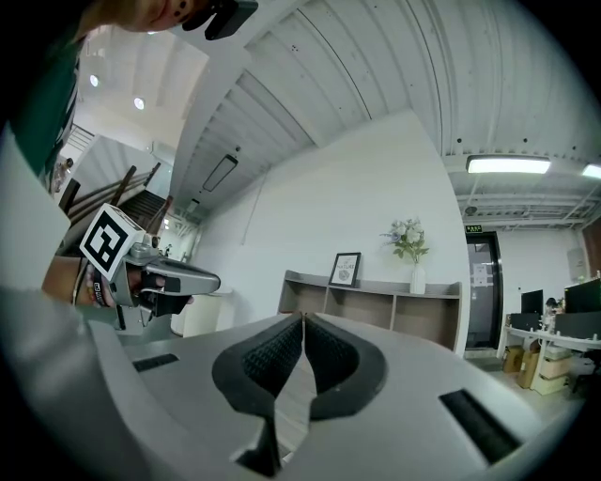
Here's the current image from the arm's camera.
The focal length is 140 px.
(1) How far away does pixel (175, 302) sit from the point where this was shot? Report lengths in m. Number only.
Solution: 0.152
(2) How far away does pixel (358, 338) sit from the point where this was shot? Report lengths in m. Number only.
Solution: 0.067
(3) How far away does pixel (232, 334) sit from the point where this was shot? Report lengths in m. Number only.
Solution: 0.066
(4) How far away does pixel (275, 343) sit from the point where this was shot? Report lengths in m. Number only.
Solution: 0.071
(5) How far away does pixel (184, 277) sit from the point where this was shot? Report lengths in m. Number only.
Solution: 0.147
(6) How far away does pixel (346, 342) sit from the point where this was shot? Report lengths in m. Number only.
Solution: 0.064
